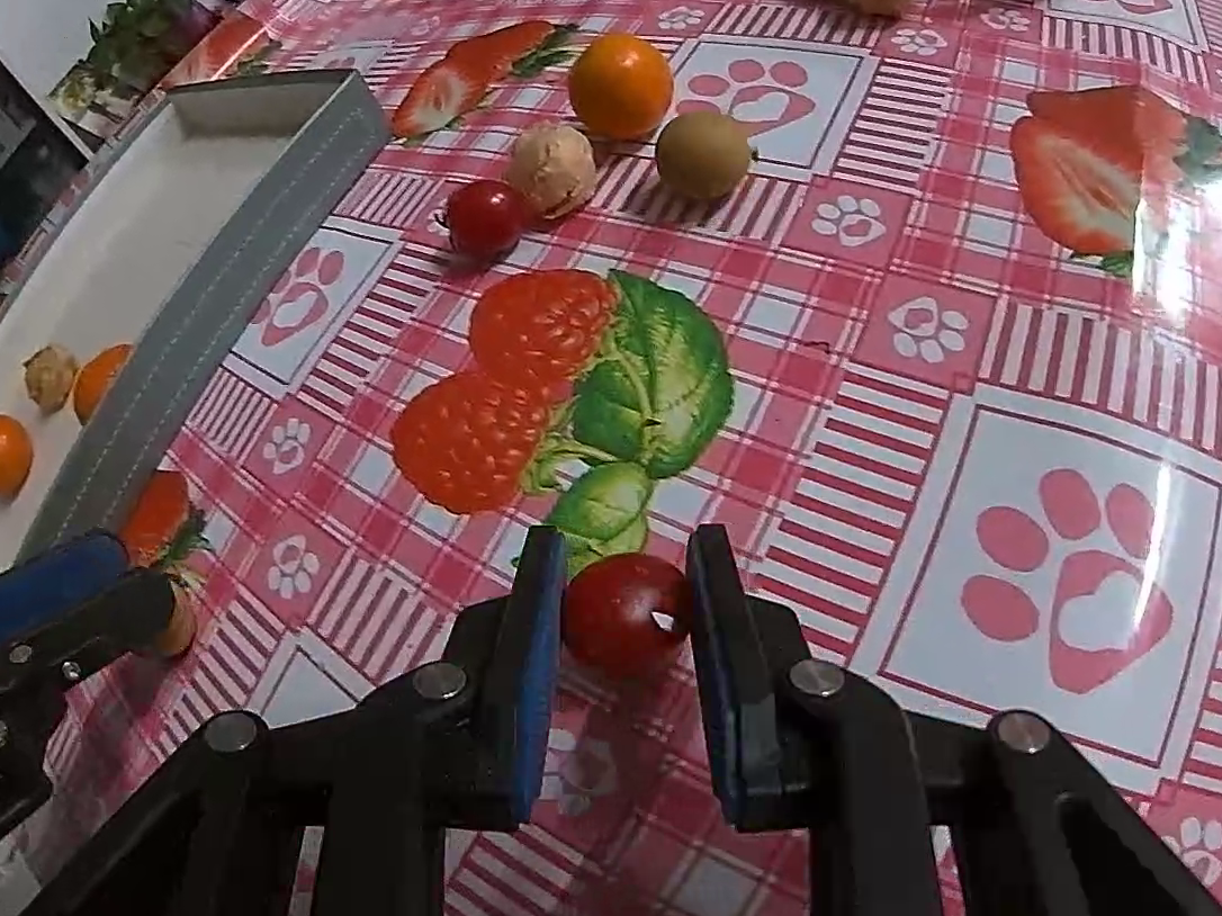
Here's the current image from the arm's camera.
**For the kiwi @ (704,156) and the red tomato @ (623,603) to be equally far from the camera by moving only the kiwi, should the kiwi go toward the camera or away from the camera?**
toward the camera

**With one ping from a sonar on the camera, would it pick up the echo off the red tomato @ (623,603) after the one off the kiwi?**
no

